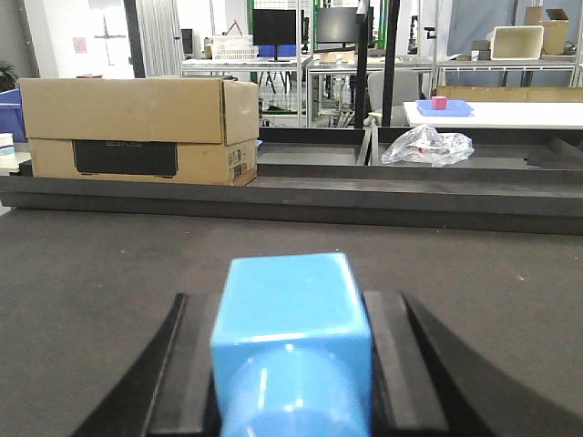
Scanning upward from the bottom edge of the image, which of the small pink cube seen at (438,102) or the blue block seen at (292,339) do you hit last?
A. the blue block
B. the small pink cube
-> B.
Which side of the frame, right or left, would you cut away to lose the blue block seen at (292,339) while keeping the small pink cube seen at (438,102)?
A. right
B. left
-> B.
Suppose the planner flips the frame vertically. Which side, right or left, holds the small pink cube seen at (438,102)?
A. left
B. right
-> B.
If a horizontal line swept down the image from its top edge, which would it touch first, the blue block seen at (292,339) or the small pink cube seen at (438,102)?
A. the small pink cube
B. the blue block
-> A.
